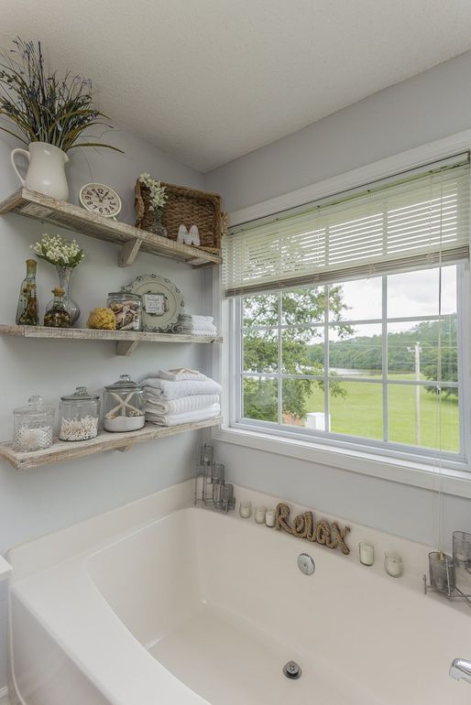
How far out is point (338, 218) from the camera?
1.68m

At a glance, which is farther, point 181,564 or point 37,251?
point 181,564

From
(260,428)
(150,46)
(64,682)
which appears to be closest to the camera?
(64,682)

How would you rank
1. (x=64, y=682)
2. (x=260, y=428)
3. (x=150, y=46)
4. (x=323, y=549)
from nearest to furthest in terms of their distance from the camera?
(x=64, y=682), (x=150, y=46), (x=323, y=549), (x=260, y=428)

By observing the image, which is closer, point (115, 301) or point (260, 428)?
point (115, 301)

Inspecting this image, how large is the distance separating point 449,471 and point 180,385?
1158 millimetres

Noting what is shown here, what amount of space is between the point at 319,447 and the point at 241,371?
0.69 metres

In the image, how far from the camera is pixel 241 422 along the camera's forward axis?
2.16m

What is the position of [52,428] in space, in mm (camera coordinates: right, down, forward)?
(-698, 289, 1406)

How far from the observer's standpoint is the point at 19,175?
1330mm

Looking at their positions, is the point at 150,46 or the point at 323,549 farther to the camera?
the point at 323,549

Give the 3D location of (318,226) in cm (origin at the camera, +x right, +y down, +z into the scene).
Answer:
(39, -60, 175)

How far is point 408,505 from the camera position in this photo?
1.44m

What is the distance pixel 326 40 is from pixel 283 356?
133 centimetres

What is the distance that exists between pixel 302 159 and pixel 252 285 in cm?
65

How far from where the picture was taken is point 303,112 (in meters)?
1.66

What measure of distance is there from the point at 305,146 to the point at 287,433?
4.67ft

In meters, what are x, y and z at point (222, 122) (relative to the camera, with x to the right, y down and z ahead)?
(-0.06, -1.09, 1.74)

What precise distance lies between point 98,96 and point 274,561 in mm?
2175

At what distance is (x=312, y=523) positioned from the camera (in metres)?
1.66

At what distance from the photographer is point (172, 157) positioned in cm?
201

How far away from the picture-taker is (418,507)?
1.41 m

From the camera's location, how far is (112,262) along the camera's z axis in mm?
1711
